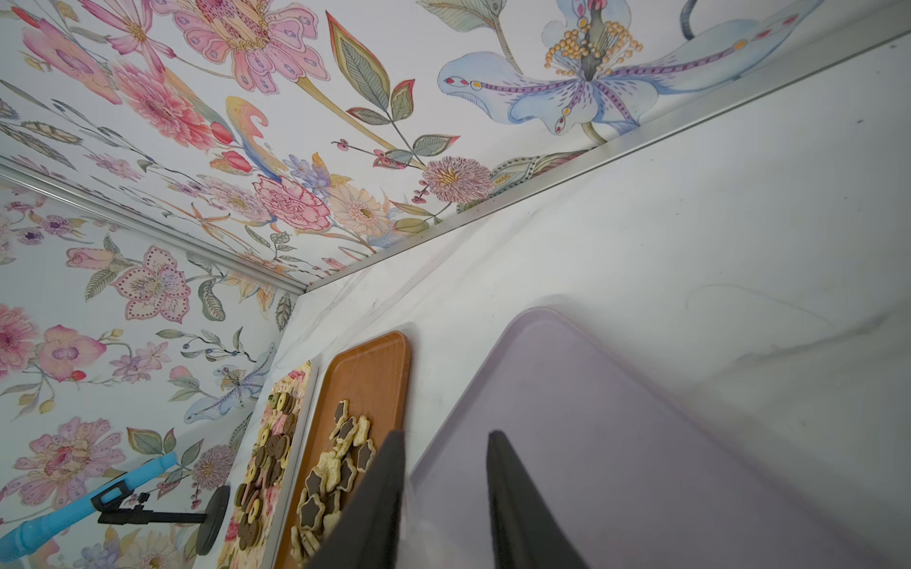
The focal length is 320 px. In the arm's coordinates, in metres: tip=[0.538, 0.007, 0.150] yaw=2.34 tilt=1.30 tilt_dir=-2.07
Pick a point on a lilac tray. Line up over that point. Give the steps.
Lilac tray: pixel (653, 499)
Spot straight below the gripper: (630, 501)
Gap right in the picture ≈ 0.011 m
Gap up in the picture ≈ -0.001 m
Picture right, in the arm's axes = (cos(yaw), sin(yaw)) = (cos(2.34), sin(2.34)) = (-0.696, 0.718)
Picture up, in the arm's axes = (-sin(yaw), cos(yaw)) = (-0.718, -0.696)
Move = gap right × picture right + gap up × picture up = 0.011 × (-0.696, 0.718) + (-0.001) × (-0.718, -0.696) = (-0.007, 0.009) m
Target = tip + move = (0.538, 0.007) + (-0.007, 0.009) = (0.531, 0.016) m
Length of the move = √((-0.007)² + 0.009²) = 0.011 m
Lined up before the move (within 0.02 m)? 0.011 < 0.02, so yes
